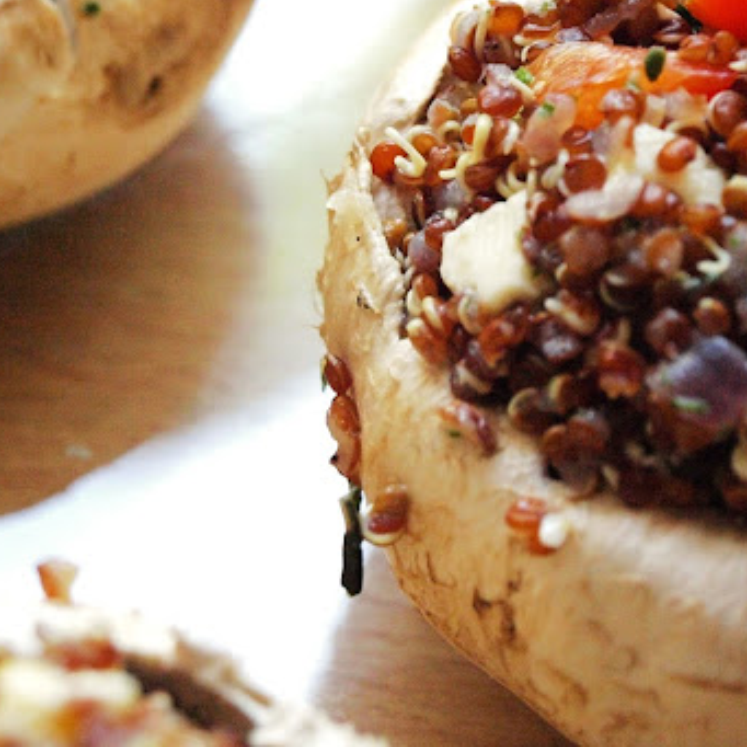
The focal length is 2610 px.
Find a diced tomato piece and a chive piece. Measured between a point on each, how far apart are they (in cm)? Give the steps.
Diced tomato piece: pixel (614, 75), depth ≈ 17.2 cm
Chive piece: pixel (351, 542), depth ≈ 18.0 cm
Gap in the image plane ≈ 3.6 cm
Depth gap = 18.0 - 17.2 = 0.8 cm
Straight-line distance = √(gap in the image plane² + depth gap²) = √(3.6² + 0.8²) = 3.7 cm
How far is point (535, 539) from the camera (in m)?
0.164
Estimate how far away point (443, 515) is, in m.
0.169
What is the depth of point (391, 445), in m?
0.172
